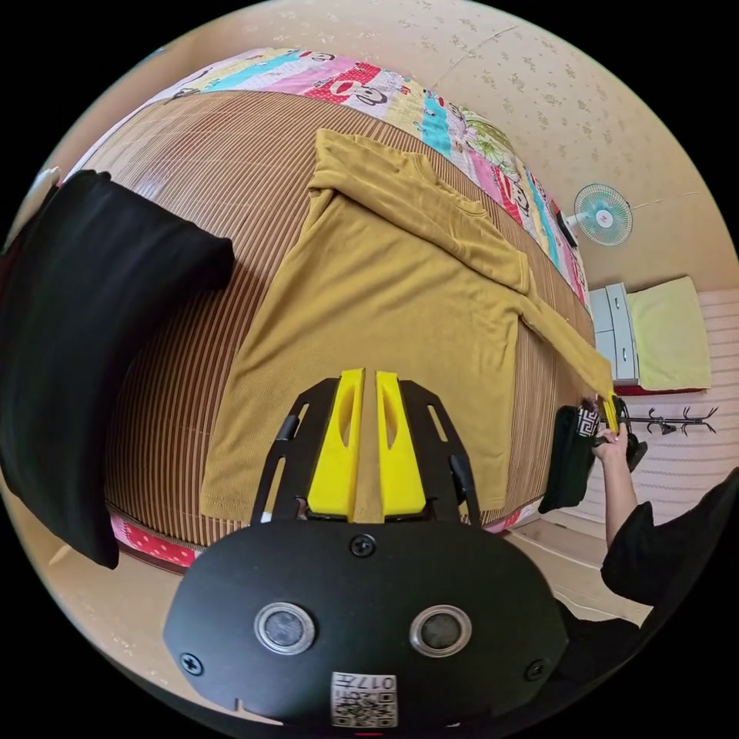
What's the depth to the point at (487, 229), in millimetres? 374 mm
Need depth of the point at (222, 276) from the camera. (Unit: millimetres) 167 mm
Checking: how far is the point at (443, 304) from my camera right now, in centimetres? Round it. 29 cm
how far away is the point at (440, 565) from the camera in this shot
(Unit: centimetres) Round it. 4 cm
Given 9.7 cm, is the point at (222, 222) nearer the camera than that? no
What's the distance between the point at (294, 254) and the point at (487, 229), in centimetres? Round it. 43 cm
